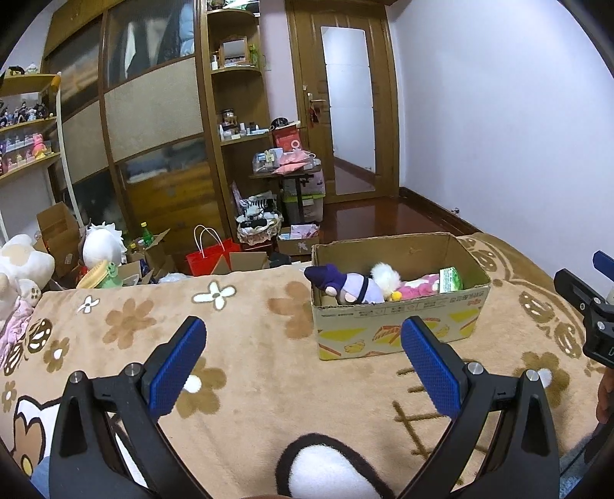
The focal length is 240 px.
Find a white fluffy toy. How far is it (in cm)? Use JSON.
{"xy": [385, 276], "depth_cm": 34.9}
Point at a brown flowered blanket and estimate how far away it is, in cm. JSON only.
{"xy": [245, 338], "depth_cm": 35.6}
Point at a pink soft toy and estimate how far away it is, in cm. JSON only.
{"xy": [418, 288], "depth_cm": 34.2}
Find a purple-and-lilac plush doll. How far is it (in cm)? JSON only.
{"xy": [347, 286], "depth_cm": 26.8}
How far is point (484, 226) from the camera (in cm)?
121.6
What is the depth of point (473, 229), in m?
1.304
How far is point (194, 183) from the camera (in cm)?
130.0
